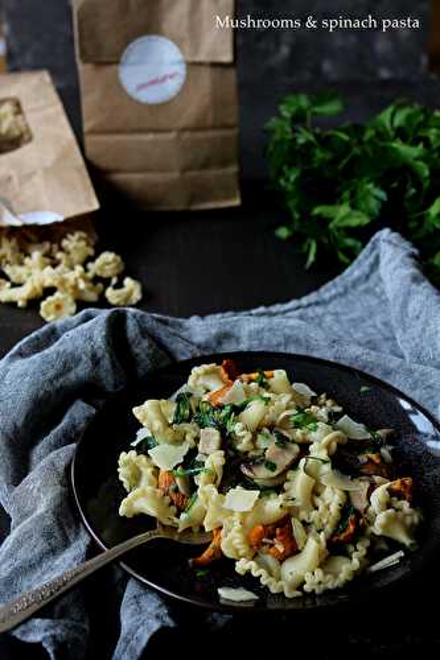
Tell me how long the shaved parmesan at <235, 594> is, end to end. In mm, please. 23 mm
